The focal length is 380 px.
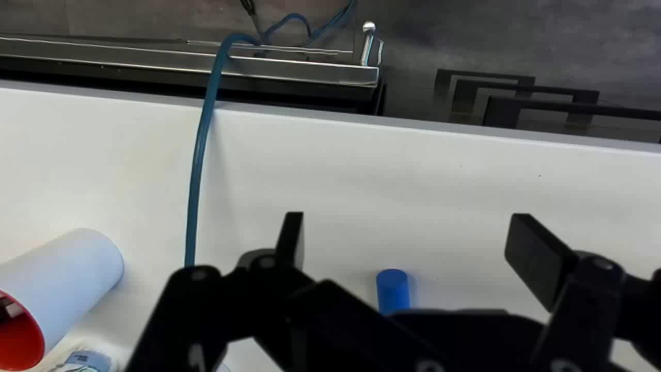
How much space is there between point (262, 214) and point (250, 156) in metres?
0.058

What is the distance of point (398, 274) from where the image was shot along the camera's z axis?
35.9cm

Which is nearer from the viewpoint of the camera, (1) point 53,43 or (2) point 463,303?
(2) point 463,303

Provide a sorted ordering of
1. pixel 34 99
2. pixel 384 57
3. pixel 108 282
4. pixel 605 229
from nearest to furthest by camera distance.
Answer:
1. pixel 605 229
2. pixel 34 99
3. pixel 108 282
4. pixel 384 57

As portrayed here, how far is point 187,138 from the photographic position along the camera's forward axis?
345 millimetres

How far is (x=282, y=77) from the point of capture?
1.197 feet

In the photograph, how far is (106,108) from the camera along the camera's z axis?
1.141 ft

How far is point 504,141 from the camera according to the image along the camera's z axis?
0.308 metres

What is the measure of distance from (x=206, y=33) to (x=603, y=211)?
116.5cm

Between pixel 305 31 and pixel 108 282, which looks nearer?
pixel 108 282

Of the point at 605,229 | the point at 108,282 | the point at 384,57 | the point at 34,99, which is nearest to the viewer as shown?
the point at 605,229

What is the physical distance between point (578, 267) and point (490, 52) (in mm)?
1092

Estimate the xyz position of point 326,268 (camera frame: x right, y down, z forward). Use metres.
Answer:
(-0.007, 0.081, 0.375)

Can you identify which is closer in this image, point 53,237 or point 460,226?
point 460,226

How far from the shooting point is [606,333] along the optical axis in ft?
0.265

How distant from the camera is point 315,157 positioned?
1.095 ft

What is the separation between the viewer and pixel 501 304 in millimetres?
362

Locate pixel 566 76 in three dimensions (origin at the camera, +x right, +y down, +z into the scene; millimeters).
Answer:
(644, -306, 1047)

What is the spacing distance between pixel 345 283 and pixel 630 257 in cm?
25.1

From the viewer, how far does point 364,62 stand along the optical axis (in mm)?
380

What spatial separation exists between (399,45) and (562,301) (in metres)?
1.109

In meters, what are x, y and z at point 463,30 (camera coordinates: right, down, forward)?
(0.363, -0.437, 1.056)

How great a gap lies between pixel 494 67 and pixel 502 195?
88.3cm
